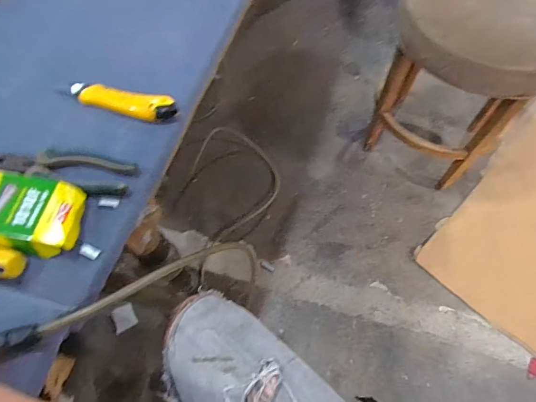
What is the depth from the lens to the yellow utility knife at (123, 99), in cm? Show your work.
Edge pixels: (70, 93), (177, 110)
True size across the line of sight ≈ 15.4 cm
Size in the image = √((177 - 70)² + (110 - 93)²) = 108 px
Focal length ≈ 360 px
Depth = focal length · true size / size in the image = 360 · 15.4 / 108 = 51.3 cm
